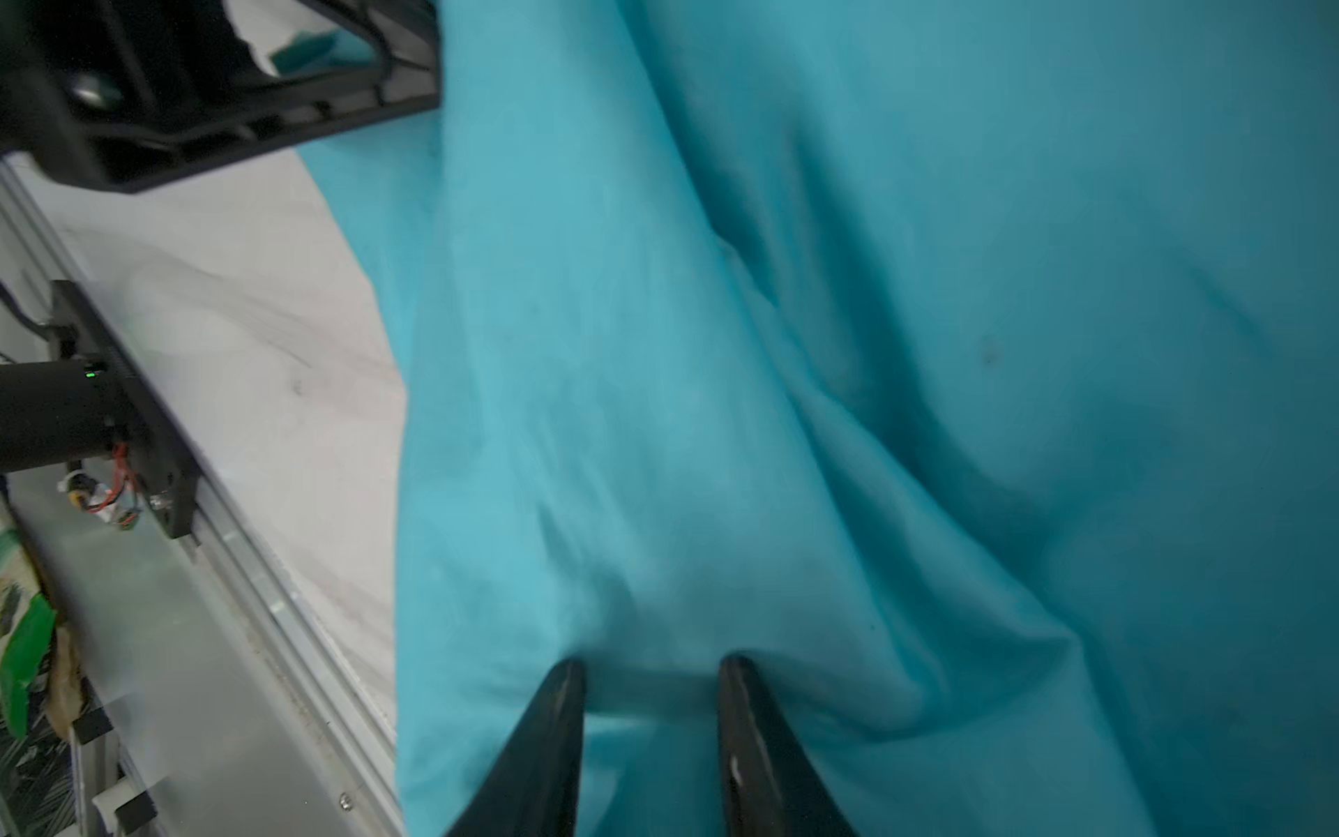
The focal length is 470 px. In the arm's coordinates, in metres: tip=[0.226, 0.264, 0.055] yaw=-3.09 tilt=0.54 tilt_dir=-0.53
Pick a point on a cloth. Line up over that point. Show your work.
Cloth: at (1048, 405)
Spot straight below the gripper: (658, 686)
Gap right in the image ≈ 0.064 m
Gap up in the image ≈ 0.054 m
Image right, in the arm's axes = (cos(yaw), sin(yaw)) = (cos(-3.09), sin(-3.09)) = (-0.999, -0.052)
Image up, in the arm's axes = (-sin(yaw), cos(yaw)) = (0.052, -0.999)
Move = gap right × image right + gap up × image up = 0.064 × (-0.999, -0.052) + 0.054 × (0.052, -0.999) = (-0.061, -0.057) m
Target = tip + move = (0.226, 0.264) + (-0.061, -0.057) = (0.165, 0.207) m
Length of the move = √((-0.061)² + (-0.057)²) = 0.083 m
Already lined up (within 0.02 m)? 0.083 ≥ 0.02, so no
